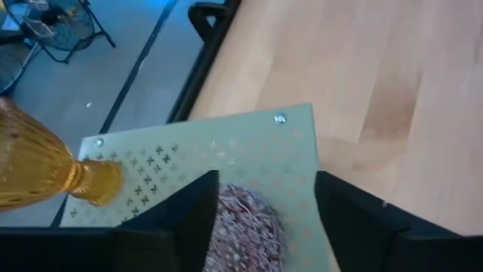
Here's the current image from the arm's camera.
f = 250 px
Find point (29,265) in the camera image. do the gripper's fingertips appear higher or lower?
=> higher
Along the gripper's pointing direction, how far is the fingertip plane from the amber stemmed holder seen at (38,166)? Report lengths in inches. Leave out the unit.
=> 1.2
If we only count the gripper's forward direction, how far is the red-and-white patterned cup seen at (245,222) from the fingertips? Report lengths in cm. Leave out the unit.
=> 2.9
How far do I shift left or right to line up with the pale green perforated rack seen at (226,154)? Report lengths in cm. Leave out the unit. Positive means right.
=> -2.3
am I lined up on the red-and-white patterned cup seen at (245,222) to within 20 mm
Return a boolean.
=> false
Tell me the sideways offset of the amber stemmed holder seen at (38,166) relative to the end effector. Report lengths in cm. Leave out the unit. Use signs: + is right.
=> -13.1
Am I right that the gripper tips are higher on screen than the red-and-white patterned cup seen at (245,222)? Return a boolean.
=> true
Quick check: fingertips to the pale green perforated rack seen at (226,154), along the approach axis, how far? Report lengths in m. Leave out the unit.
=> 0.067
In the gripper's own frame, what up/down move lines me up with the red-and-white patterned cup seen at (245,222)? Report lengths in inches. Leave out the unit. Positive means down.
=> 1.8
